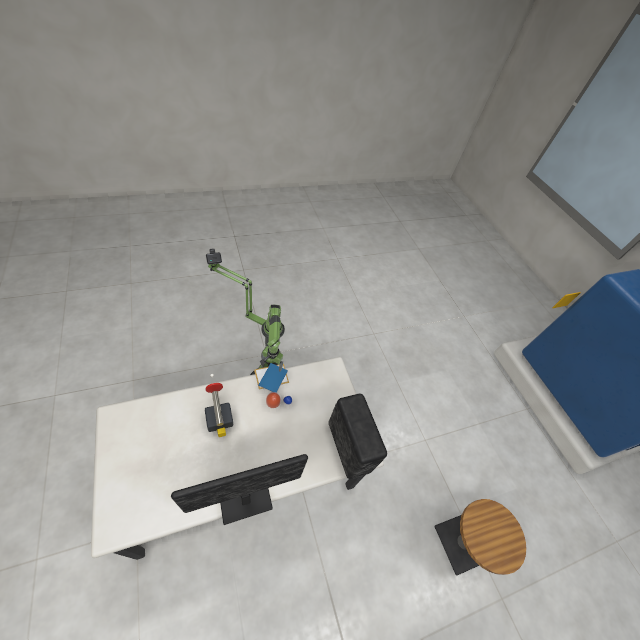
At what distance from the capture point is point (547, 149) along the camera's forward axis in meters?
4.369

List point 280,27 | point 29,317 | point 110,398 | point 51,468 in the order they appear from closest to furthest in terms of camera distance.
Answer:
point 51,468 < point 110,398 < point 29,317 < point 280,27

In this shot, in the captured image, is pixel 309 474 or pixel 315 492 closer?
pixel 309 474

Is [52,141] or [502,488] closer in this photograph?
[502,488]

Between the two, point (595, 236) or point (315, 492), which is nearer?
point (315, 492)

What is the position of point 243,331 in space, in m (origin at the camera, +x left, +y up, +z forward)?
(0.788, -0.118, 3.665)

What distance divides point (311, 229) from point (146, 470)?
11.714ft

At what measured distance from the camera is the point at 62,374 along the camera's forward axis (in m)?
3.119

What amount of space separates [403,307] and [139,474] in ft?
10.246

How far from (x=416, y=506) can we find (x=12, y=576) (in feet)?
9.249

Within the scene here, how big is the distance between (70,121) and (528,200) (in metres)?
5.671

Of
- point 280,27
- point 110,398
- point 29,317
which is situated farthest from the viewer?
point 280,27

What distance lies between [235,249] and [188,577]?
10.733 ft

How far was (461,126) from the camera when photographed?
5446 mm

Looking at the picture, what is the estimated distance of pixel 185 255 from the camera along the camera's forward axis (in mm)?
4193

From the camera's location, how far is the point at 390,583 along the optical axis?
8.352 ft

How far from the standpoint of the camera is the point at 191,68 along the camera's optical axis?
3.825 m

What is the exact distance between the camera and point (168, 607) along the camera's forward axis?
2.296 meters

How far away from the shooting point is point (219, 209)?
4.795 m

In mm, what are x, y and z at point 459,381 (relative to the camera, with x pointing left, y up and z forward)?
(-1441, -636, 3677)

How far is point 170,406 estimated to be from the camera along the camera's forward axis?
2330 mm

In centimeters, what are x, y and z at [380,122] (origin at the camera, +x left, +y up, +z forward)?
(-84.8, 276.7, 498.5)

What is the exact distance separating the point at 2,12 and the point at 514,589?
6.295 m
